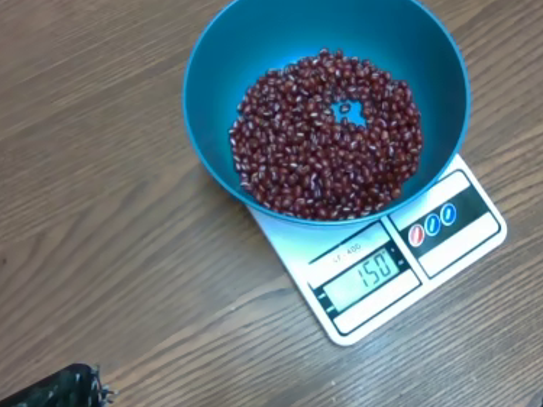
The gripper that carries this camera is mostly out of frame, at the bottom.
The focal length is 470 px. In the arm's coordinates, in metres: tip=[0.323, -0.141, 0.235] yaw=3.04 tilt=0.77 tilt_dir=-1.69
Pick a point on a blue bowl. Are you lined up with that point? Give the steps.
Blue bowl: pixel (435, 52)
Spot straight below the gripper: (320, 383)
Error right in the picture ≈ 0.071 m
Error up in the picture ≈ 0.203 m
Picture right, in the arm's axes = (cos(yaw), sin(yaw)) = (cos(3.04), sin(3.04)) = (-0.995, 0.101)
Picture up, in the arm's axes = (-sin(yaw), cos(yaw)) = (-0.101, -0.995)
Move = error right · picture right + error up · picture up = 0.071 · (-0.995, 0.101) + 0.203 · (-0.101, -0.995) = (-0.091, -0.195) m
New position = tip + move = (0.323, -0.141) + (-0.091, -0.195) = (0.232, -0.336) m
Length of the move = √((-0.091)² + (-0.195)²) = 0.215 m
Lined up (within 0.02 m)? 0.215 ≥ 0.02, so no
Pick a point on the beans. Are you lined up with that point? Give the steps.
Beans: pixel (327, 135)
Spot straight below the gripper: (320, 383)
Error right in the picture ≈ 0.003 m
Error up in the picture ≈ 0.162 m
Picture right, in the arm's axes = (cos(yaw), sin(yaw)) = (cos(3.04), sin(3.04)) = (-0.995, 0.101)
Picture up, in the arm's axes = (-sin(yaw), cos(yaw)) = (-0.101, -0.995)
Move = error right · picture right + error up · picture up = 0.003 · (-0.995, 0.101) + 0.162 · (-0.101, -0.995) = (-0.019, -0.161) m
New position = tip + move = (0.323, -0.141) + (-0.019, -0.161) = (0.304, -0.302) m
Length of the move = √((-0.019)² + (-0.161)²) = 0.162 m
Lined up (within 0.02 m)? 0.162 ≥ 0.02, so no
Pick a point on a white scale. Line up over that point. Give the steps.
White scale: pixel (458, 225)
Spot straight below the gripper: (320, 383)
Error right in the picture ≈ 0.098 m
Error up in the picture ≈ 0.111 m
Picture right, in the arm's axes = (cos(yaw), sin(yaw)) = (cos(3.04), sin(3.04)) = (-0.995, 0.101)
Picture up, in the arm's axes = (-sin(yaw), cos(yaw)) = (-0.101, -0.995)
Move = error right · picture right + error up · picture up = 0.098 · (-0.995, 0.101) + 0.111 · (-0.101, -0.995) = (-0.109, -0.101) m
New position = tip + move = (0.323, -0.141) + (-0.109, -0.101) = (0.214, -0.242) m
Length of the move = √((-0.109)² + (-0.101)²) = 0.149 m
Lined up before moving (within 0.02 m)? 0.149 ≥ 0.02, so no
